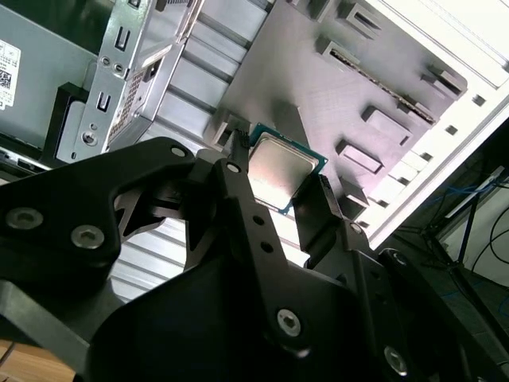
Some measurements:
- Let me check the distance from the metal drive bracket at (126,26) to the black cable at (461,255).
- 132.7 cm
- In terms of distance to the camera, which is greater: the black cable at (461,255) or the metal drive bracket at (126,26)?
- the black cable
